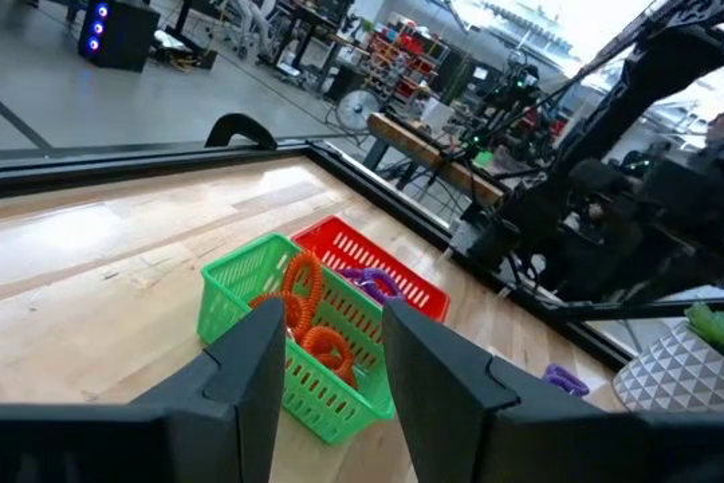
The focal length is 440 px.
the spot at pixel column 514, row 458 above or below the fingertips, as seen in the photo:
below
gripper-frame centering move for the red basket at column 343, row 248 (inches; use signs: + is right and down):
(1.2, 4.2)
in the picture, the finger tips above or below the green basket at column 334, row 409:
above
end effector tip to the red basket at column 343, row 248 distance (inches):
14.0
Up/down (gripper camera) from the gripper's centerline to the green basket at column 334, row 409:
down
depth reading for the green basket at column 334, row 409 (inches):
10.6
